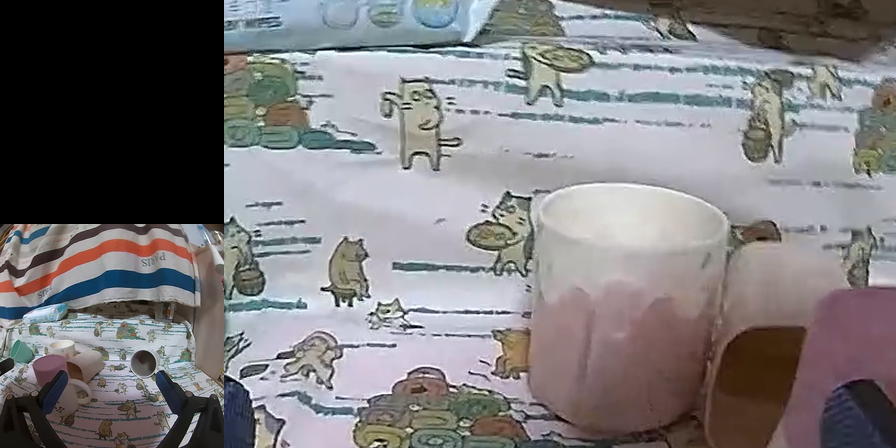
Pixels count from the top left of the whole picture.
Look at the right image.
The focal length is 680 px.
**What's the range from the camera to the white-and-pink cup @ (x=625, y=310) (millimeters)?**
252mm

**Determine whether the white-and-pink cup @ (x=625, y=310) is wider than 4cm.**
yes

